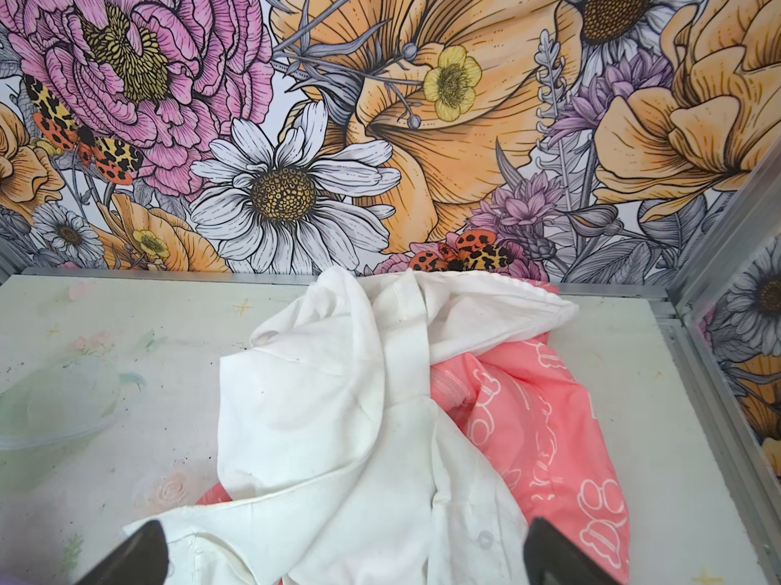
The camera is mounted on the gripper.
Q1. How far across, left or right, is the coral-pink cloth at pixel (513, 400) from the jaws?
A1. Right 149mm.

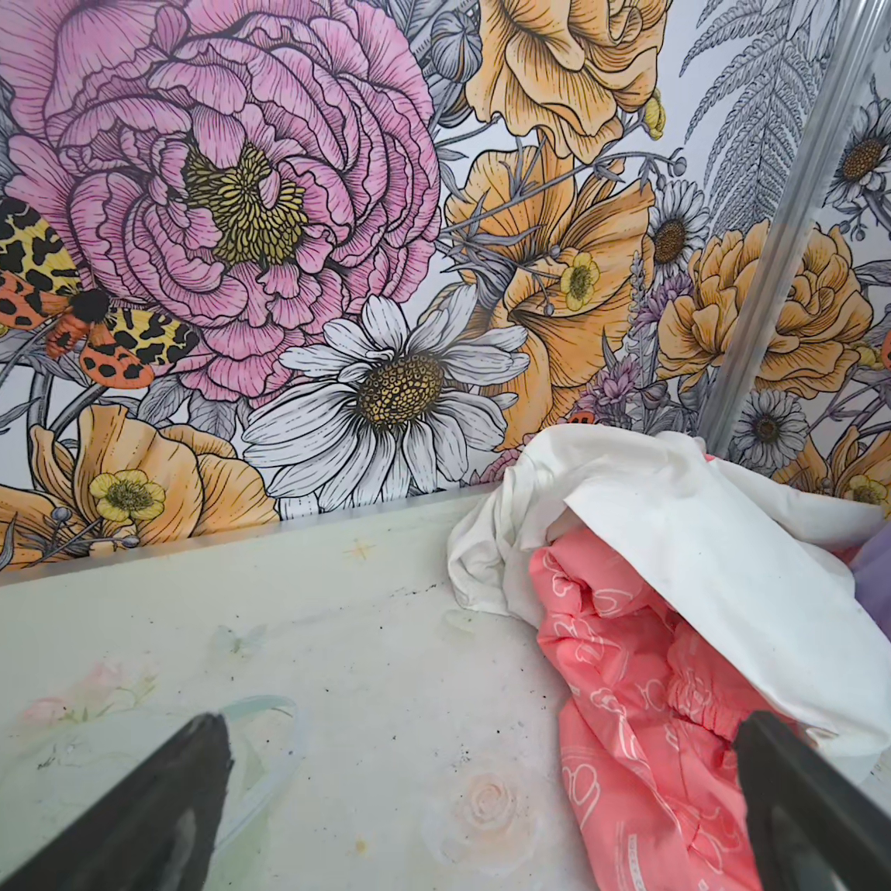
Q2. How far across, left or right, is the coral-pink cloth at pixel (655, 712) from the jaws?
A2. Right 131mm.

